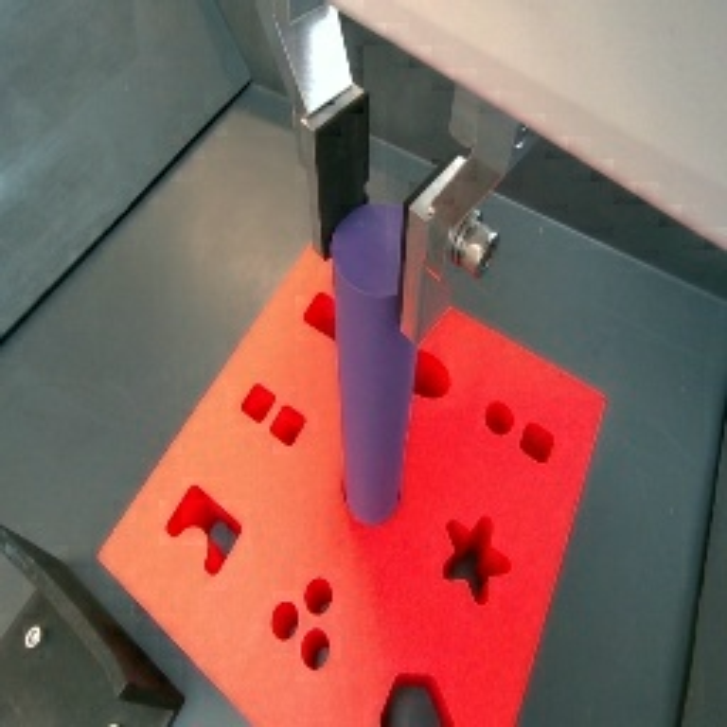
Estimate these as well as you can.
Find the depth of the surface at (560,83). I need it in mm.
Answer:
65 millimetres
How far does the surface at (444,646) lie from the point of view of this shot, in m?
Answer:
0.227 metres
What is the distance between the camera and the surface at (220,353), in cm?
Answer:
36.9 centimetres
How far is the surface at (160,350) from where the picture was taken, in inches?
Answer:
14.7 inches
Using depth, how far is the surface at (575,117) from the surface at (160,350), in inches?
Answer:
14.4 inches
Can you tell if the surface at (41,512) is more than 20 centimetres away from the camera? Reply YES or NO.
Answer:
YES
